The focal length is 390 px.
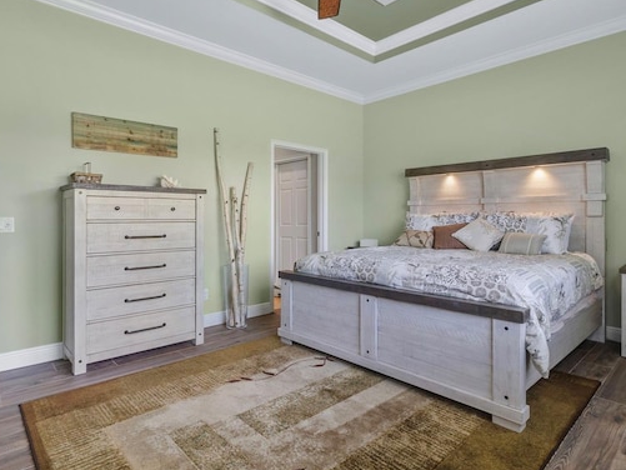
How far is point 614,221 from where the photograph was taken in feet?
11.4

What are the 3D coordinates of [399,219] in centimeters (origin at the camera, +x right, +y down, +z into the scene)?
(113, -21, 512)

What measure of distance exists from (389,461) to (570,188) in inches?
124

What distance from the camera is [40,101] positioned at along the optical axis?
113 inches

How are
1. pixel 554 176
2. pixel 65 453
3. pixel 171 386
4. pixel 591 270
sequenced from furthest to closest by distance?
pixel 554 176 → pixel 591 270 → pixel 171 386 → pixel 65 453

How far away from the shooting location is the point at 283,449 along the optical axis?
1870mm

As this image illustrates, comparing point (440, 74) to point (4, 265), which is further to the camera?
point (440, 74)

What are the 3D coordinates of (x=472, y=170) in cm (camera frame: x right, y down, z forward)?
(178, -72, 431)

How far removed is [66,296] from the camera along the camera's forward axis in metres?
2.87

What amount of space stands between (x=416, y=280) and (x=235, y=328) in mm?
2084

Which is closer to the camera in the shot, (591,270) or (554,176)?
(591,270)

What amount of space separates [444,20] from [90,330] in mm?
4001

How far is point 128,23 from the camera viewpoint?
3237mm

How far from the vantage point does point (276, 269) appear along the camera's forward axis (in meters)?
5.95

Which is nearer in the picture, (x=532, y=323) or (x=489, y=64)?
(x=532, y=323)

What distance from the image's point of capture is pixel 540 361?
1.97 metres

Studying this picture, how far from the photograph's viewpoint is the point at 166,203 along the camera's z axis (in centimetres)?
308

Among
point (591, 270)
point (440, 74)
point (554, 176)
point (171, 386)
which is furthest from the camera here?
point (440, 74)

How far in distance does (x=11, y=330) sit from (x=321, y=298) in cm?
230

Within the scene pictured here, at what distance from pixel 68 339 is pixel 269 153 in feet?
8.71

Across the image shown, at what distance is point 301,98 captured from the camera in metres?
4.73

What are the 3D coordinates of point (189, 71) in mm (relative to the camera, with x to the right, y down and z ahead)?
(-1214, -1597, 3694)

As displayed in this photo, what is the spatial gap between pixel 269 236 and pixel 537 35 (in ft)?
11.0
